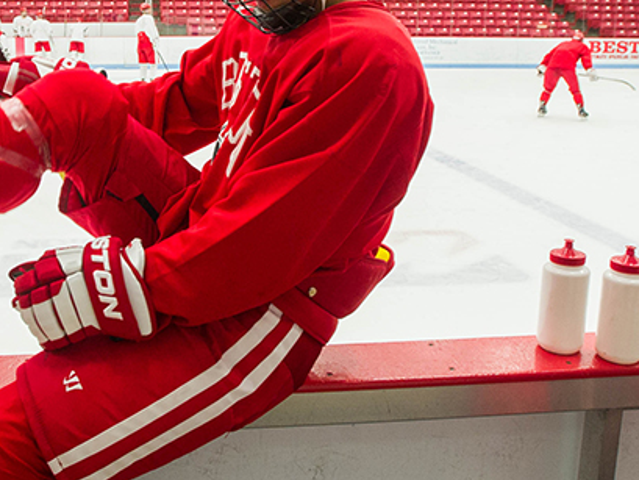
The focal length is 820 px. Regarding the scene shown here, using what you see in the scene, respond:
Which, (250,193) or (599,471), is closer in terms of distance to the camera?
(250,193)

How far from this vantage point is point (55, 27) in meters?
14.6

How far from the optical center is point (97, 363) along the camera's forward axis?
3.71 feet

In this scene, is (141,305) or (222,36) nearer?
(141,305)

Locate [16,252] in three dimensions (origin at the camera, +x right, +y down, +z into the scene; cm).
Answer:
(-113, 5, 295)

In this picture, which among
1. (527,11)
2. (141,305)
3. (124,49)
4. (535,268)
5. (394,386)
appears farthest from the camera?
(527,11)

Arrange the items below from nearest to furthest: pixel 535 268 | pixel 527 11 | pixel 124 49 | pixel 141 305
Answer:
1. pixel 141 305
2. pixel 535 268
3. pixel 124 49
4. pixel 527 11

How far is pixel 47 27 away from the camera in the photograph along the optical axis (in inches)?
461

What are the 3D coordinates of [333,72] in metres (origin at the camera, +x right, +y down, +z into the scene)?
(0.02, -0.22, 1.11)

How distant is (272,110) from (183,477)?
0.75 metres

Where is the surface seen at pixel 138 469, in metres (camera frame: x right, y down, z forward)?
(-0.26, 0.32, 1.15)

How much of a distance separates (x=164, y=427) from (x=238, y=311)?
19cm

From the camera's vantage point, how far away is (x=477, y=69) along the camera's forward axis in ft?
51.5

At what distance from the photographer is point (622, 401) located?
64.4 inches

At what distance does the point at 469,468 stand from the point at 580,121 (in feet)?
21.8

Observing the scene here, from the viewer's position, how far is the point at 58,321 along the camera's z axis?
1.08 meters

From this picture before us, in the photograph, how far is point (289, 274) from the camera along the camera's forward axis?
1.12m

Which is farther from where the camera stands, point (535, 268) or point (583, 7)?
point (583, 7)

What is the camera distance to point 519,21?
62.6 feet

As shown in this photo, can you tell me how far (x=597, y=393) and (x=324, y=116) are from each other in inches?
32.5

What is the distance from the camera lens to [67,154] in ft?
3.97

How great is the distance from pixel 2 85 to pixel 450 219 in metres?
2.62

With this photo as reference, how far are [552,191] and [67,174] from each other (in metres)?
3.56
